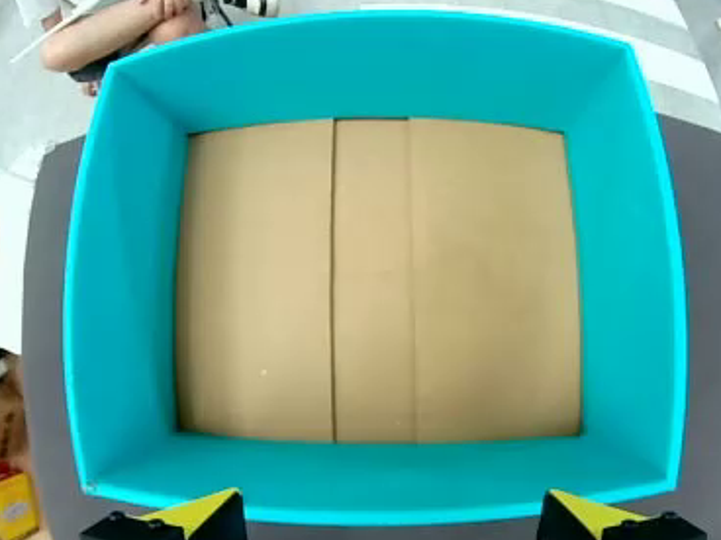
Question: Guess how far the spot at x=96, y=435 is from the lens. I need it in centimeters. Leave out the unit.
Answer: 21.7

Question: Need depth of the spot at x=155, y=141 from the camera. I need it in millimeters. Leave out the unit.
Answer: 314

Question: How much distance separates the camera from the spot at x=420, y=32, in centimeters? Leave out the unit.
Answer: 24.3

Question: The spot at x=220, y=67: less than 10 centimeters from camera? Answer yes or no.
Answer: No

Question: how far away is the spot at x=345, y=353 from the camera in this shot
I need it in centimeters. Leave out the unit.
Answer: 32.9

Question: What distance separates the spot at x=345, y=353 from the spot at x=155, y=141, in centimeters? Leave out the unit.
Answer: 24.5

